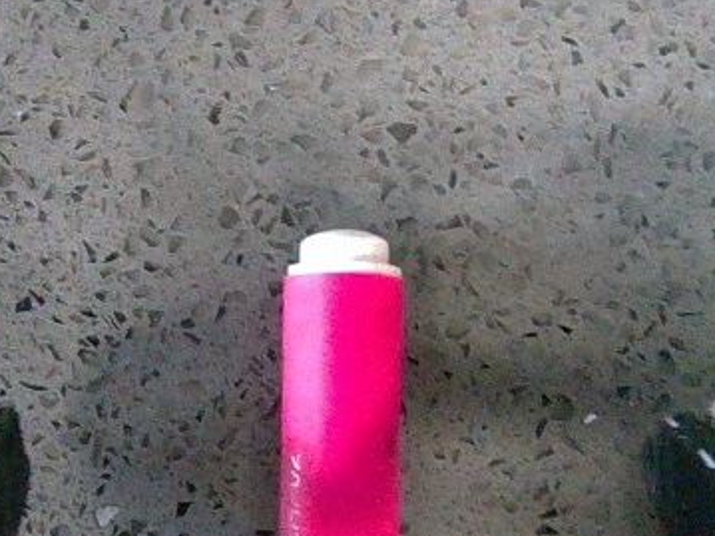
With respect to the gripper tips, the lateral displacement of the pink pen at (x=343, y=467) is 0.2 centimetres to the right.
